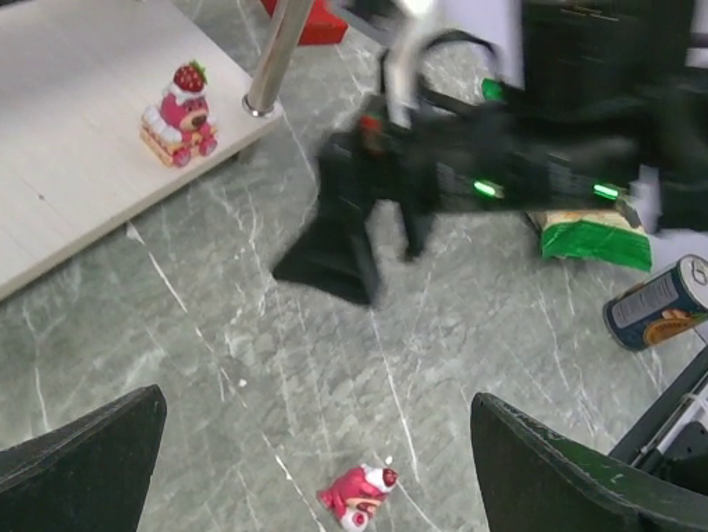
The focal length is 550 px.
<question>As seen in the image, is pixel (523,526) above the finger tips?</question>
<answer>No.</answer>
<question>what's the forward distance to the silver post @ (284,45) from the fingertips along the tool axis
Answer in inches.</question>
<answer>About 14.7 inches along the axis.</answer>
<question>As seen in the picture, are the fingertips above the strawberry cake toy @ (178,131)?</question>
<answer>No.</answer>
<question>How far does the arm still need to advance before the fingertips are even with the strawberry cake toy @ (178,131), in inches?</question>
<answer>11.8 inches in the pointing direction.</answer>
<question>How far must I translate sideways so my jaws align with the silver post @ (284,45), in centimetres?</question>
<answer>Roughly 4.0 centimetres left.</answer>
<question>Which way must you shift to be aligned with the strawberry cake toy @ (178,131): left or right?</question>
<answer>Looks like left.</answer>
